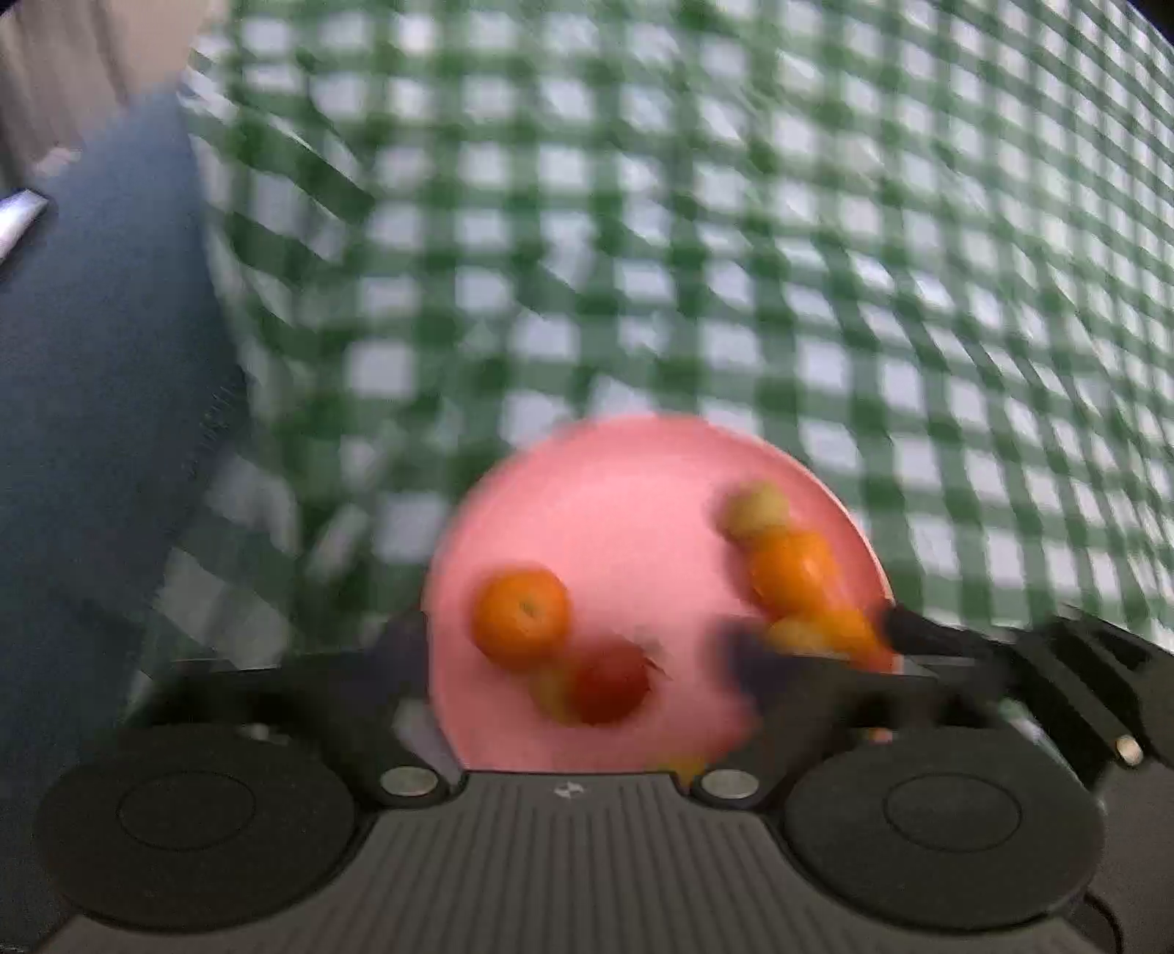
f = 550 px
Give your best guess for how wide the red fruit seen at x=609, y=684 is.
Approx. 0.035 meters
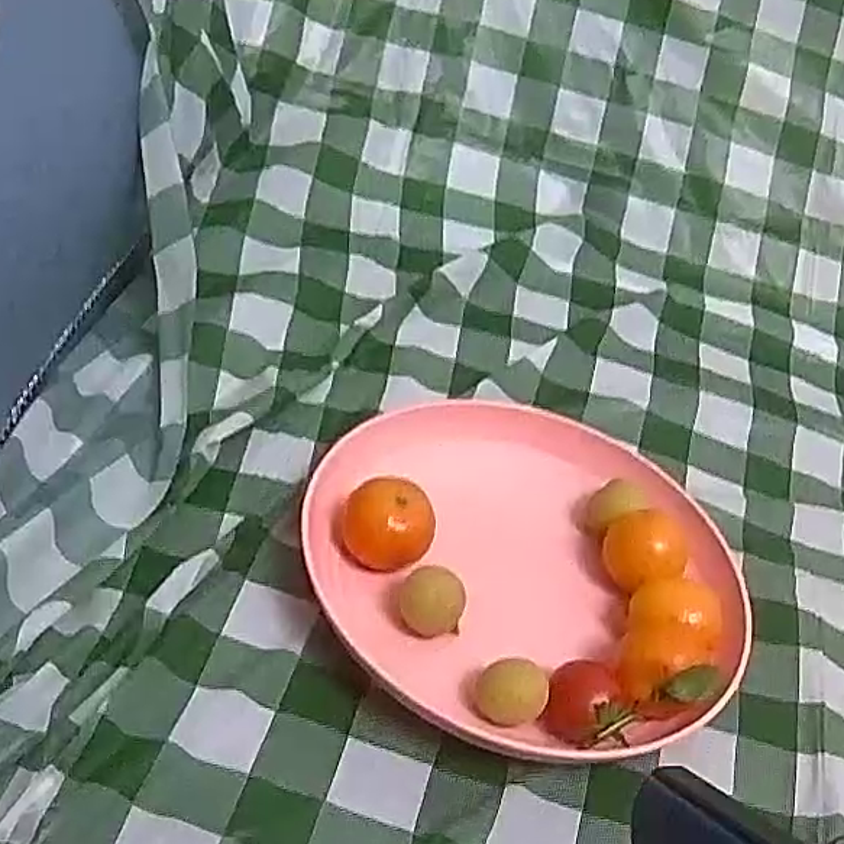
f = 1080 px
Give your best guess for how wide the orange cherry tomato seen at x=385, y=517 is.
Approx. 0.039 meters
